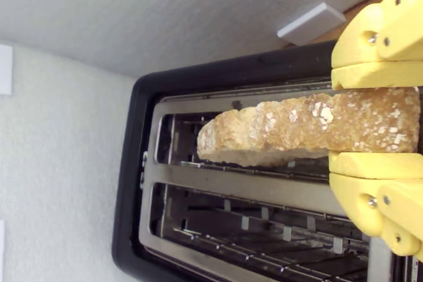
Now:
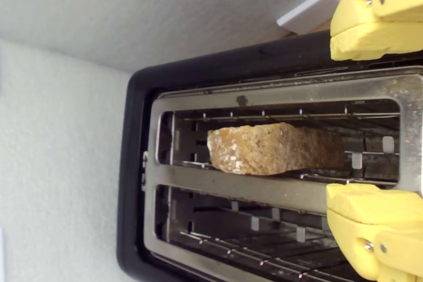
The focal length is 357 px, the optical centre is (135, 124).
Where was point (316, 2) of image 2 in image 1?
[315, 16]
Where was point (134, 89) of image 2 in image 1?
[138, 93]
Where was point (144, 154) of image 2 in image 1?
[144, 154]
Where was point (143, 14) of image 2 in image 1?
[148, 24]
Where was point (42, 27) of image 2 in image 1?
[53, 33]
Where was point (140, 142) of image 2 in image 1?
[141, 143]
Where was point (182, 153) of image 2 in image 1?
[180, 154]
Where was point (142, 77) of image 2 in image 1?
[146, 82]
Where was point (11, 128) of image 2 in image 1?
[20, 127]
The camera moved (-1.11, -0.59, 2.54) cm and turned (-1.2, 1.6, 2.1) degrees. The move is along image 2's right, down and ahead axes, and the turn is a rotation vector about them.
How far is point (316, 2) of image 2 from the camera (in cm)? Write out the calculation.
Match in image 1: (315, 16)
Lens distortion: small
Without the rotation = (315, 16) rotated by (1.2, -1.6, -2.1) degrees = (300, 3)
Disparity in x = 300 - 316 = -16 px
Pixels from centre = 300 - 135 = 165 px
Depth = (focal length × move right - pixels from centre × move ahead) / disparity = (357 × (-1.11) - 165 × 2.54) / (-16) = (-396.27 - 419.1) / (-16) = -815.37 / (-16) = 51.0 cm
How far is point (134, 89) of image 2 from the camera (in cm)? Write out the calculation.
Match in image 1: (138, 93)
Lens distortion: small
Without the rotation = (138, 93) rotated by (1.2, -1.6, -2.1) degrees = (127, 86)
Disparity in x = 127 - 134 = -7 px, too small to triangulate
Estimated depth ≈ 43.6 cm
